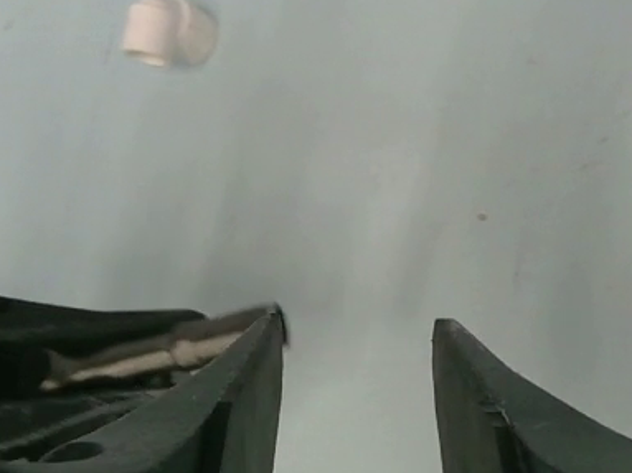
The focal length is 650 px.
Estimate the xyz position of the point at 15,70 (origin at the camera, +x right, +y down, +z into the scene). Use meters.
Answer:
(-0.258, -0.143, 0.578)

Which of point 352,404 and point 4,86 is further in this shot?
point 4,86

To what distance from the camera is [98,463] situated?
0.228 ft

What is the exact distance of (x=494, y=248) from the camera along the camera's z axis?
1.091 feet

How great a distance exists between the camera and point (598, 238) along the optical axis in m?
0.31

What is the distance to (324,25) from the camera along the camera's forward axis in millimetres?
413

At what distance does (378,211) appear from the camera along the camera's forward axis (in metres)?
0.37

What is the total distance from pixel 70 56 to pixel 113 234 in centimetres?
16.4

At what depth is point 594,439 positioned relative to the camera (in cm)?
7.6

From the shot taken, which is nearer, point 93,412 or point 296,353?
point 93,412

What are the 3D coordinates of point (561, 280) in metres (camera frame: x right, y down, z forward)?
(0.122, 0.022, 0.312)

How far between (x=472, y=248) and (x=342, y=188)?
0.295 ft

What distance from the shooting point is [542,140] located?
1.076 ft

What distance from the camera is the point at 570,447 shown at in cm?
7.3

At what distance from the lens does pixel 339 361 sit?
1.216ft

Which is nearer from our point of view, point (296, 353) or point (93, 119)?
point (296, 353)

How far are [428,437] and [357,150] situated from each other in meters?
0.17

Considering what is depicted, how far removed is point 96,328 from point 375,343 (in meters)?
0.15

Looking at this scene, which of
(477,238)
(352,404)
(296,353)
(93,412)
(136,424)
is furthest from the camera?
(296,353)

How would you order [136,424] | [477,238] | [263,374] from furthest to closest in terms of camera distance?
[477,238] → [263,374] → [136,424]

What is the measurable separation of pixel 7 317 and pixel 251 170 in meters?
0.20

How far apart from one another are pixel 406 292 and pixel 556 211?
0.09 m

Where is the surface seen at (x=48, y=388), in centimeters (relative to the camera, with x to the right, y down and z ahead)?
(-11.1, 6.3, 27.3)
